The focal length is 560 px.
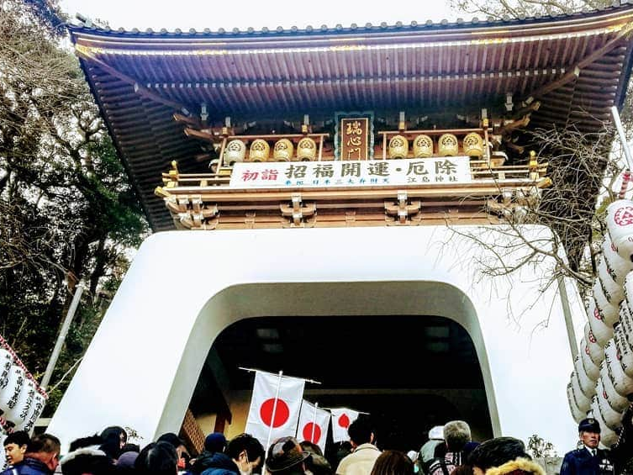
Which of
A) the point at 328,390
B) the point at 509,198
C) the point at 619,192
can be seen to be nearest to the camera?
the point at 619,192

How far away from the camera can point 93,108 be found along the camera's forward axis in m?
15.6

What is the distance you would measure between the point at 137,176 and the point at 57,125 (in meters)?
5.24

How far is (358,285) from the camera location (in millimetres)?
7344

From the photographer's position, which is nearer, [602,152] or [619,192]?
[619,192]

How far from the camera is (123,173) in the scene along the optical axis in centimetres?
1509

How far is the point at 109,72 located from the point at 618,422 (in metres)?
8.32

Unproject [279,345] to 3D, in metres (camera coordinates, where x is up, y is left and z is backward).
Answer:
(-1.98, 0.67, -10.32)

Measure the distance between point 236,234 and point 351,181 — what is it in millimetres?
1817

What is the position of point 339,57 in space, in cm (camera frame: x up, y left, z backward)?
(265, -34, -827)

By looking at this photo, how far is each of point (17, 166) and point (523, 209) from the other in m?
11.9

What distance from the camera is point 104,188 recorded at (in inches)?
574

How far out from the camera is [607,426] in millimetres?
4526

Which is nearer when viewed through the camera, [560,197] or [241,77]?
[560,197]

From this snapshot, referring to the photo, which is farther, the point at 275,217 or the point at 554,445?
the point at 275,217

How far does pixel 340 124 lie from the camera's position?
30.2 ft

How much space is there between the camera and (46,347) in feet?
45.0

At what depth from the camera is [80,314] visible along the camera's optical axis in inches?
583

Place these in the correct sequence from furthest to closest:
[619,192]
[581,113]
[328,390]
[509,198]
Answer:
[328,390]
[581,113]
[509,198]
[619,192]

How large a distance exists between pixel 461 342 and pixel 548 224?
3825mm

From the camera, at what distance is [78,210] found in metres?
14.9

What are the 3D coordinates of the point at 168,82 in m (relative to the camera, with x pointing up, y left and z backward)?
(2.43, 2.31, -8.95)

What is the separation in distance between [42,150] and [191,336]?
9.40 meters
